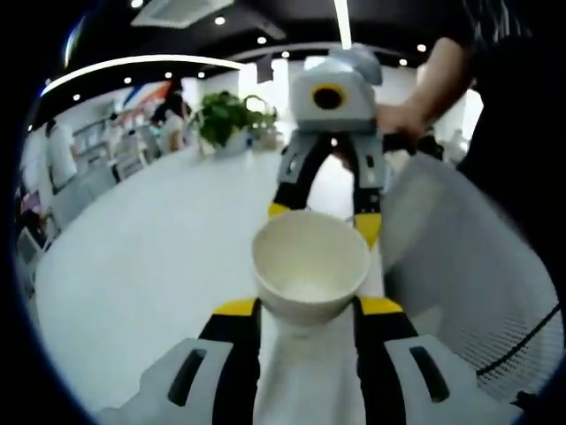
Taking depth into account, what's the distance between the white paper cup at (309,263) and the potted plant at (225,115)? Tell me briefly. It's about 71.2 cm.
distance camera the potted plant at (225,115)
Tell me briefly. Close to 61.3 cm.
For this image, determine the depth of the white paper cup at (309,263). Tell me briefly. That's 14.0 cm.
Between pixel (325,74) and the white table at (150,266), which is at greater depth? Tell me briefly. Probably the white table at (150,266).
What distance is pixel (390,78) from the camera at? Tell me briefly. The camera is 377.2 cm from pixel (390,78).
